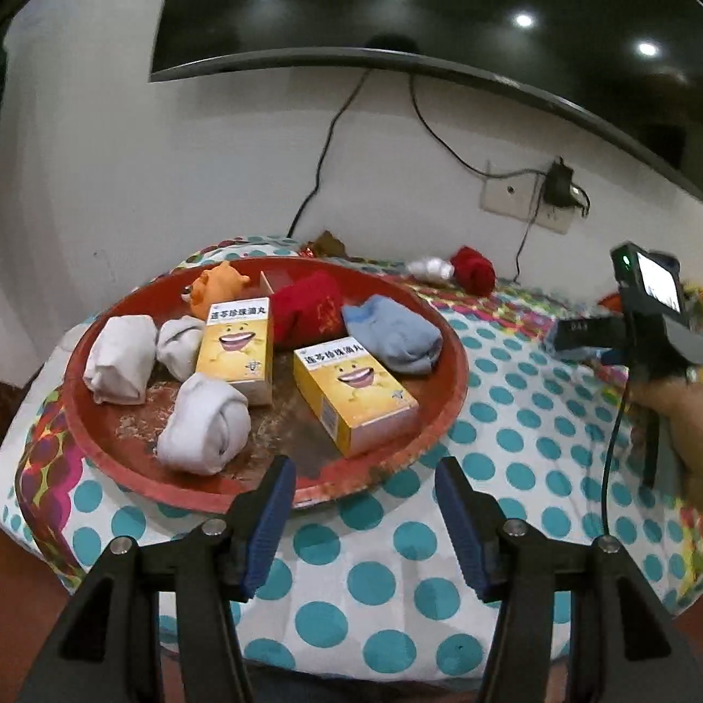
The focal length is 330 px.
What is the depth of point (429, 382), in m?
0.279
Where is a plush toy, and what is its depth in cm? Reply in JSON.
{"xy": [220, 284], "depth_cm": 29.3}
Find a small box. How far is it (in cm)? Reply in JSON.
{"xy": [362, 406], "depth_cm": 20.6}
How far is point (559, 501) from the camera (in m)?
0.195
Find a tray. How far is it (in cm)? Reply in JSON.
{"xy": [115, 435], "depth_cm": 18.9}
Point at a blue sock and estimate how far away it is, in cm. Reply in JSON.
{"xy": [403, 340], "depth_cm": 27.1}
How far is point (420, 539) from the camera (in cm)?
17.0
